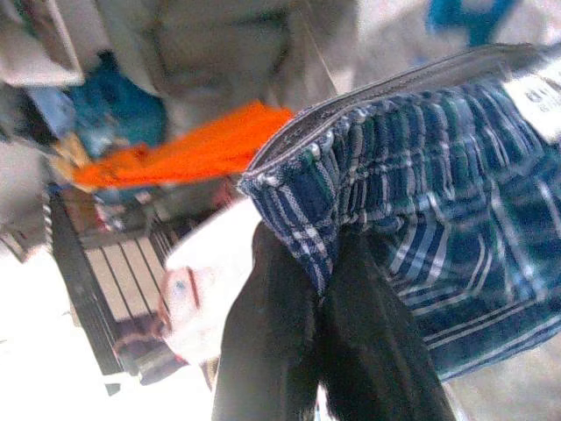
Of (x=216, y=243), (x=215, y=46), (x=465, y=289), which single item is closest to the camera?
(x=465, y=289)

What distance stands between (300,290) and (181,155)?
855mm

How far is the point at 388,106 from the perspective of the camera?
3.67 inches

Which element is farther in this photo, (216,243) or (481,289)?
(216,243)

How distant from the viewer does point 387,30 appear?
0.92 m

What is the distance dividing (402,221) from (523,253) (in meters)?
0.05

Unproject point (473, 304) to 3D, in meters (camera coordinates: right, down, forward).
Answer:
(0.060, 0.030, 0.111)

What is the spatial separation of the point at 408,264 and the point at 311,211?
0.166ft

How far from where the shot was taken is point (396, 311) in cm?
6.3

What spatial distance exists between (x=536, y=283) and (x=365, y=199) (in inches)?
2.65

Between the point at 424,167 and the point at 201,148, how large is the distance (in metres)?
0.83

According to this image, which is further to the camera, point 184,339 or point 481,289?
point 184,339

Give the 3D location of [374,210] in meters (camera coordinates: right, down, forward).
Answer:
(0.025, 0.000, 0.100)

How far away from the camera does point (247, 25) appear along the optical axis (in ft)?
3.15

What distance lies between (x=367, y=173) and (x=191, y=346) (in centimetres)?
79.4

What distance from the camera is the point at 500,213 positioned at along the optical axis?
11.4 cm

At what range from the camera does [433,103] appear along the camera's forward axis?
0.10m

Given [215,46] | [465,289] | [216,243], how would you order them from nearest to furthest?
1. [465,289]
2. [216,243]
3. [215,46]

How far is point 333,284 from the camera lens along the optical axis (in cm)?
6.5

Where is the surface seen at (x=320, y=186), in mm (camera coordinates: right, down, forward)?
(7, -4, 67)

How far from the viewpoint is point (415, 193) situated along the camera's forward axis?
10.3 centimetres

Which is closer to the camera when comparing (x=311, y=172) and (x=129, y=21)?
(x=311, y=172)

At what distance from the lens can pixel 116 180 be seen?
2.788 ft
